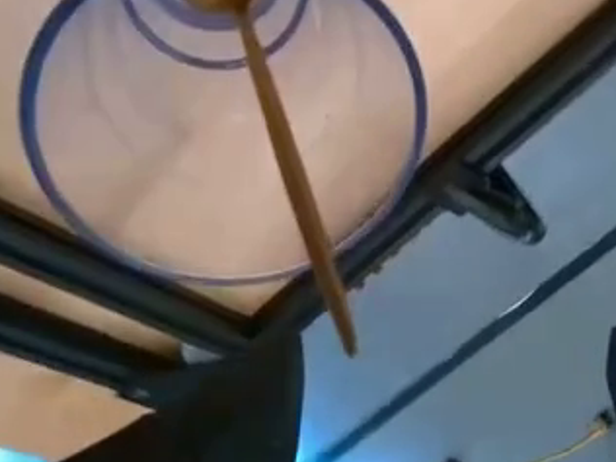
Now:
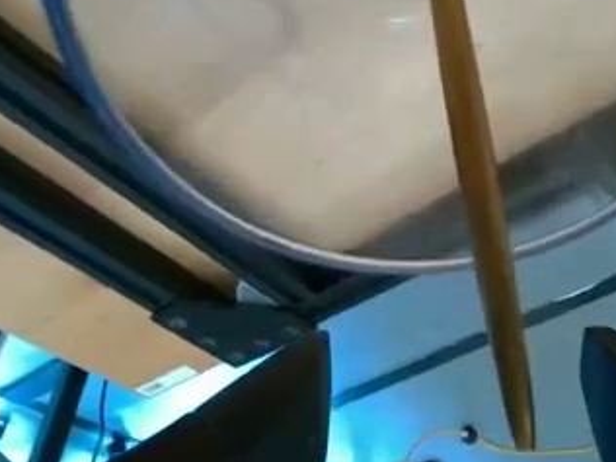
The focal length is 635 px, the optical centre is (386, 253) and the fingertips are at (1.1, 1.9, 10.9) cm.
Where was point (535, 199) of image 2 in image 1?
[404, 227]
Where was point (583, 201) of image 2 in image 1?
[441, 219]
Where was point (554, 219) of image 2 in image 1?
[424, 238]
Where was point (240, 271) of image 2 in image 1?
[183, 335]
